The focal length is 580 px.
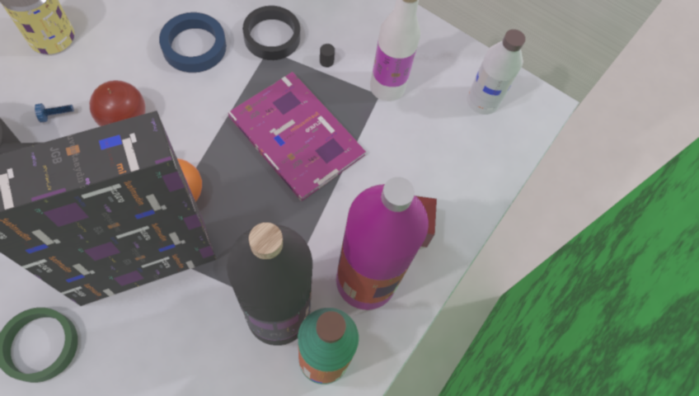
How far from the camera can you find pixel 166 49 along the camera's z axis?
3.112ft

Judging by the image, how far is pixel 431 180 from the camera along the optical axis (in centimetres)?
91.5

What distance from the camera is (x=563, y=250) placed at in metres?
1.346

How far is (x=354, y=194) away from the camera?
35.27 inches

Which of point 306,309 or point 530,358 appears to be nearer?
point 306,309

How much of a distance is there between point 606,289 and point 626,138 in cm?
143.5

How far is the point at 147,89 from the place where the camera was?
943 millimetres

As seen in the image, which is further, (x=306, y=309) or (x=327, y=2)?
(x=327, y=2)

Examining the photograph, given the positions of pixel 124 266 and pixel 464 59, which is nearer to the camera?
pixel 124 266

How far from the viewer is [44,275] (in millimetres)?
671

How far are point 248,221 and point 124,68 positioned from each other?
0.342 m

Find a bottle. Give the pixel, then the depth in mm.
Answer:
(272,281), 563 mm

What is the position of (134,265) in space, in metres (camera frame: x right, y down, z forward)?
(-0.273, 0.085, 0.742)

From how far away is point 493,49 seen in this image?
0.869 meters

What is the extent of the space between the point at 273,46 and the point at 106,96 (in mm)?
275

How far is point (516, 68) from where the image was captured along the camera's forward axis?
0.868 meters

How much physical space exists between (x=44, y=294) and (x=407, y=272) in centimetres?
50.5

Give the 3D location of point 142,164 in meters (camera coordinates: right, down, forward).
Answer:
(-0.195, -0.031, 0.549)
